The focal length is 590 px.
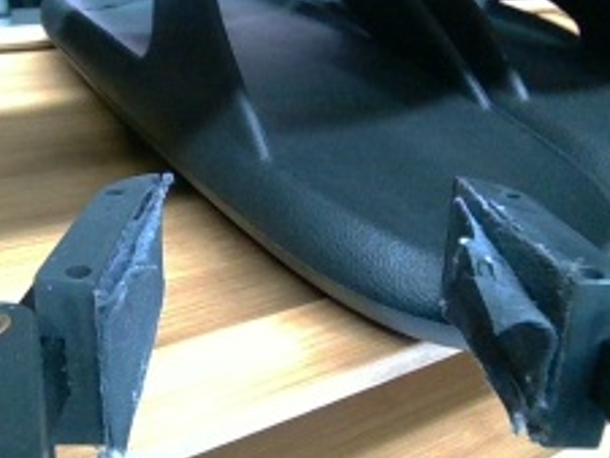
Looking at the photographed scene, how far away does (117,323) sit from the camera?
74 mm

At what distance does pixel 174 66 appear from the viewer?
0.17 m

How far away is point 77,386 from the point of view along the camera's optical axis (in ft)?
0.23

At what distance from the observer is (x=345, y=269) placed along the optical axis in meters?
0.13

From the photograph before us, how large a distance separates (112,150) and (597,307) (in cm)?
15.8

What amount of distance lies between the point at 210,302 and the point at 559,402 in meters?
0.09

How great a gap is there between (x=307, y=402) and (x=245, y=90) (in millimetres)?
79

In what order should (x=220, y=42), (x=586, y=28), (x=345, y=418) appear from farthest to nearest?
(x=345, y=418)
(x=586, y=28)
(x=220, y=42)

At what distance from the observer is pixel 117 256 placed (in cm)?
7.6

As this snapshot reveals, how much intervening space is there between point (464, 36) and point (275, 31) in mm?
72

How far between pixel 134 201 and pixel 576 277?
6.1 cm

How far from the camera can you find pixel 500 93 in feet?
0.65

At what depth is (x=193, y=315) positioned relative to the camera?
0.454 ft

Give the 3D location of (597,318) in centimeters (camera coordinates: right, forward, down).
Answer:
(3.5, 7.5, 1.1)

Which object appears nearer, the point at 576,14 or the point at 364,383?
the point at 364,383

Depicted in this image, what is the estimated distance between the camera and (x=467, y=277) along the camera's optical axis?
9.3 centimetres

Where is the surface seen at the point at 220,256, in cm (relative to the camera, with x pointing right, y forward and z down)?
(-2.3, 15.8, 0.7)

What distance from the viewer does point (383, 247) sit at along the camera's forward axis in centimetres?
12.5

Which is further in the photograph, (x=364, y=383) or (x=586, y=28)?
(x=586, y=28)

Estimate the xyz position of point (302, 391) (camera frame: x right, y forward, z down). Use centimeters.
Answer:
(-0.1, 12.5, 3.4)

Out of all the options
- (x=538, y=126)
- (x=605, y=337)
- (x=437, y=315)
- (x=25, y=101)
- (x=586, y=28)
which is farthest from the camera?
(x=586, y=28)

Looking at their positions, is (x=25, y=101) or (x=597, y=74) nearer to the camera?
(x=25, y=101)

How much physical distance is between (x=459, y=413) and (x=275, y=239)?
0.26 meters
